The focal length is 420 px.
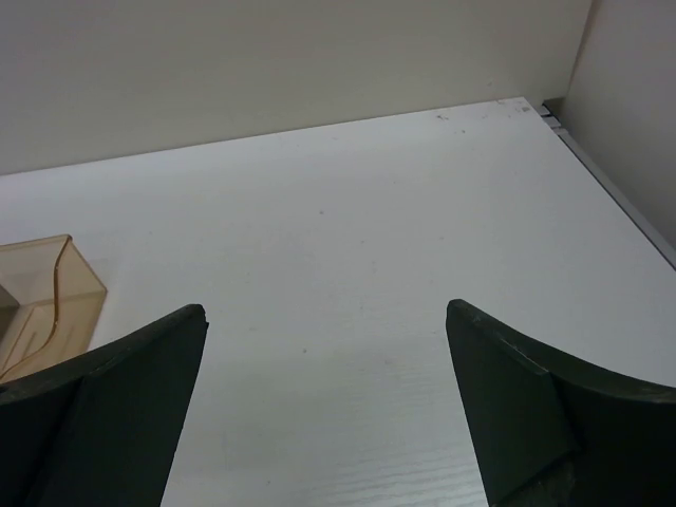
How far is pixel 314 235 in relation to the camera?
388 millimetres

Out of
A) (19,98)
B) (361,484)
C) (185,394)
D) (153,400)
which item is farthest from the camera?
(19,98)

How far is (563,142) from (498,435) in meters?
0.453

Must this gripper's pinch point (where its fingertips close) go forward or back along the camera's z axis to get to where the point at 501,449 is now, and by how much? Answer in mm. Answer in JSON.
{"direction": "back", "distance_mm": 50}

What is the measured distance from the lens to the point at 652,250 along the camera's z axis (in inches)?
12.86

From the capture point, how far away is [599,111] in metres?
0.467

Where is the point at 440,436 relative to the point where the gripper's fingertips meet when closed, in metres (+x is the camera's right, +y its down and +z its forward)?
(0.066, 0.089, 0.100)

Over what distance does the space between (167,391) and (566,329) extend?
0.269 metres

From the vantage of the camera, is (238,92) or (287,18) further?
(238,92)

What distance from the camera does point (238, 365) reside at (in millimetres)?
300

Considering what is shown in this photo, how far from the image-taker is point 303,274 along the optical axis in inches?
13.97

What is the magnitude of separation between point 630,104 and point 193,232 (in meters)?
0.457

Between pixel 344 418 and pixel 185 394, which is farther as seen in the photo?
pixel 344 418

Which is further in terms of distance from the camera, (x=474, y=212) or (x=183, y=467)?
(x=474, y=212)

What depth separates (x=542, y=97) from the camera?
0.522m

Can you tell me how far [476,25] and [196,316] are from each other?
1.519ft

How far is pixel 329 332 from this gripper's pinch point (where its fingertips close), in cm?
16.6

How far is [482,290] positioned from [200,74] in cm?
38.8

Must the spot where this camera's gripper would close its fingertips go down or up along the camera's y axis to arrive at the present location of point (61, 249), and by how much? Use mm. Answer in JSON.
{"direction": "up", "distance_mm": 24}

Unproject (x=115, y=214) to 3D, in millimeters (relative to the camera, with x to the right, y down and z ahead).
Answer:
(-243, -45, 449)

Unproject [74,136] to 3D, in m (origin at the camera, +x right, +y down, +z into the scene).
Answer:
(-0.332, -0.150, 0.515)

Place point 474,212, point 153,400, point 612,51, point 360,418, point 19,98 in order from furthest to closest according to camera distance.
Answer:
point 19,98 → point 612,51 → point 474,212 → point 360,418 → point 153,400

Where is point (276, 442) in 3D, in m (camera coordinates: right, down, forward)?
(-0.040, 0.116, 0.259)

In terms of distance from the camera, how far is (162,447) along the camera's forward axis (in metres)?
0.113

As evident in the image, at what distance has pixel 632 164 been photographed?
0.424m

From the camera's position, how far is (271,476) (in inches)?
9.65

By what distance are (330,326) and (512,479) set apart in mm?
226
